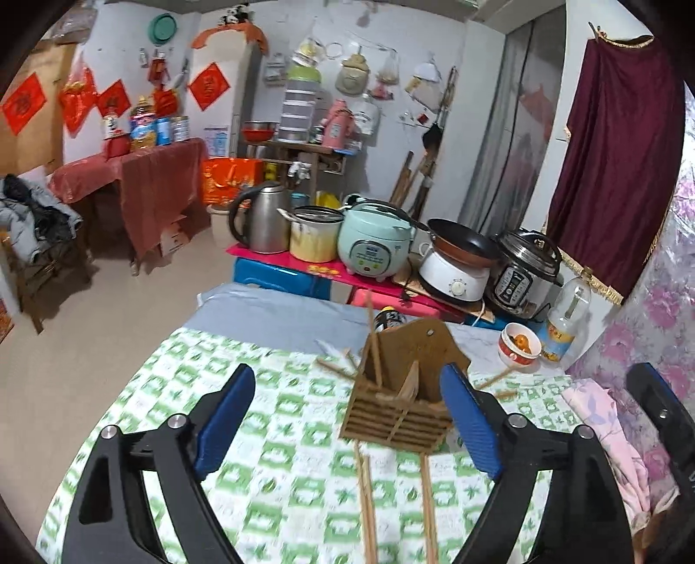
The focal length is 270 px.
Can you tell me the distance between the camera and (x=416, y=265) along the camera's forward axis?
2.778 ft

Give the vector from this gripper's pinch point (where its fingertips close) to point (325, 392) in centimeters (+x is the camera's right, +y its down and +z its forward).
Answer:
(-3.8, 12.4, 28.5)

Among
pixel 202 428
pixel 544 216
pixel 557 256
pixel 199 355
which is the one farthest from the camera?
pixel 544 216

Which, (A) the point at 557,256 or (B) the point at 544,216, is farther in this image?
(B) the point at 544,216

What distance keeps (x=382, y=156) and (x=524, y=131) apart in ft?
4.09

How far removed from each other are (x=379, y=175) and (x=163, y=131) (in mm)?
1668

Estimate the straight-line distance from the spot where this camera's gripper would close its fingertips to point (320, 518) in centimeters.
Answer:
25.4

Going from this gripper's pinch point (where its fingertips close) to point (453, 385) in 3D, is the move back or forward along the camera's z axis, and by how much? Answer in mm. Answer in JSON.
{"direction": "back", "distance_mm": 30}

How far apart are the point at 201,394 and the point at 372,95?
7.200 feet

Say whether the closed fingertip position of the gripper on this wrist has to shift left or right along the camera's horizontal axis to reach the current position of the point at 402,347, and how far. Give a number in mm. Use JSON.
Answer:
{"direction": "right", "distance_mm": 68}

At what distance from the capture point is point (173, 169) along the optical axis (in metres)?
1.23

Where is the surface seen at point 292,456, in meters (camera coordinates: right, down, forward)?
(-0.075, 0.213, 0.302)

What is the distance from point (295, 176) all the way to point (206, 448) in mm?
1847

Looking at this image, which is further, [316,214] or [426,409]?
[316,214]

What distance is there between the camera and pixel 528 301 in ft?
2.32

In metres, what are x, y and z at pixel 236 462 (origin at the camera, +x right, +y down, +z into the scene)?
(-0.144, 0.215, 0.273)

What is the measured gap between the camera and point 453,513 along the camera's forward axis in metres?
0.25

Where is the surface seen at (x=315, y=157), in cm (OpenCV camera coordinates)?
(-23.0, -94.1, 164.7)

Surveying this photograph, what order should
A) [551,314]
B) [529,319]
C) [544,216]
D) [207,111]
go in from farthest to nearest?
[207,111] > [544,216] > [529,319] > [551,314]

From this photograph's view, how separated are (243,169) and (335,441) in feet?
5.53

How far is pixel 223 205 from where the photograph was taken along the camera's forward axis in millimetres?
1614

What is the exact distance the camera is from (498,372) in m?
0.52

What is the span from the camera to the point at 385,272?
76.5 centimetres

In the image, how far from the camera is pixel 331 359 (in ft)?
1.62

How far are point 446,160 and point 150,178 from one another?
1.98 m

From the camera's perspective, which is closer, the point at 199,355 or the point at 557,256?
the point at 199,355

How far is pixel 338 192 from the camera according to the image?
202.7 centimetres
